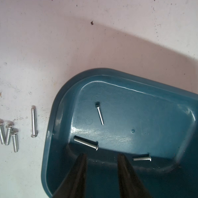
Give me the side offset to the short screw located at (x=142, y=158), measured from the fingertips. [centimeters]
7.6 cm right
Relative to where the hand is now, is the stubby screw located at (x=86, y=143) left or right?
left
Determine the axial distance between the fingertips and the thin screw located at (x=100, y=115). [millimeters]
85 mm
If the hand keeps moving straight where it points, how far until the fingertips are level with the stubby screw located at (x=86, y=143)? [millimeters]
73 mm
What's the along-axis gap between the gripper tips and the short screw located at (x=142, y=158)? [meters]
0.073 m
